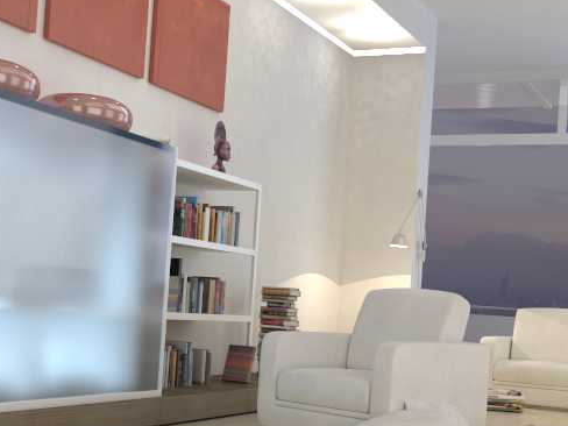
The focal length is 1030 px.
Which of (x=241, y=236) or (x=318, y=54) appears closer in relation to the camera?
(x=241, y=236)

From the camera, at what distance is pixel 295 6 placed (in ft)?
29.0

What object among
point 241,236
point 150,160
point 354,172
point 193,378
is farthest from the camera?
point 354,172

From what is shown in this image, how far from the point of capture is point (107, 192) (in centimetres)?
517

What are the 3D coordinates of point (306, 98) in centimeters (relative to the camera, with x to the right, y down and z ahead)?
(20, -100, 917)

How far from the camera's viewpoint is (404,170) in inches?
388

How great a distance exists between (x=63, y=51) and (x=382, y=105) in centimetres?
465

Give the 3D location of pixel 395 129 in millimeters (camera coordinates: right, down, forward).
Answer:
(1050, -783, 9945)

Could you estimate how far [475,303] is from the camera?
16842mm

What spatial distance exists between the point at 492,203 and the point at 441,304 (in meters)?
11.7

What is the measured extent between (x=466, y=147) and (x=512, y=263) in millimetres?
2053

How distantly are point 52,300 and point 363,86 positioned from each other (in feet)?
19.4

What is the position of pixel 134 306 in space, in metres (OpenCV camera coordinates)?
(-0.79, 0.49, 5.40)

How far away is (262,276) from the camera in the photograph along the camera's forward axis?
8420 mm

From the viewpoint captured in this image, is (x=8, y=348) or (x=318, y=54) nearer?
(x=8, y=348)

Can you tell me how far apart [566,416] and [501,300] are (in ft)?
29.4

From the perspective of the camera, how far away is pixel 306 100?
30.1 feet

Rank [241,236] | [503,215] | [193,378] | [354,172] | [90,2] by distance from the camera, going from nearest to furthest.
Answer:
[90,2] → [193,378] → [241,236] → [354,172] → [503,215]

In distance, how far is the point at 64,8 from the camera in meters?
5.88

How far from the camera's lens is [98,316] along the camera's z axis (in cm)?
510

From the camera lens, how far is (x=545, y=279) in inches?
678

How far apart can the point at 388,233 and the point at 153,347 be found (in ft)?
15.2

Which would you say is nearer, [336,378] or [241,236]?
[336,378]
